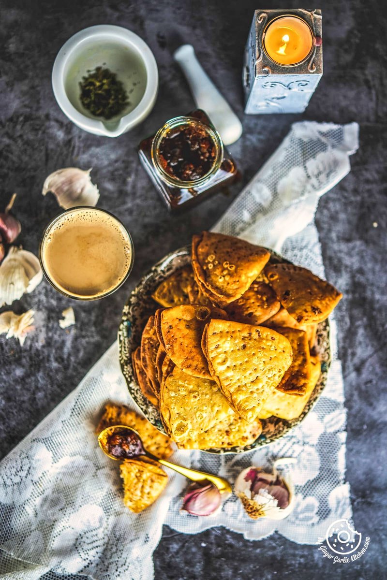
(1) Please tell me the depth of the glass jar @ (186, 160) as seen from the camera. Tell me briefly.
Solution: Close to 23.1 inches.
(2) Compute the norm of the vector from the decorative metal plate @ (148, 308) to the crispy golden cracker @ (245, 363). Tell me briefly.
Solution: My estimate is 4.2 inches.
(3) Does the crispy golden cracker @ (245, 363) or the spoon with chutney @ (134, 448) sit farther from the camera? Tell me briefly.
Solution: The more distant is the spoon with chutney.
(4) how far away is the decorative metal plate from the camera in this shot
Tell me briefly.
Solution: Depth: 23.3 inches.
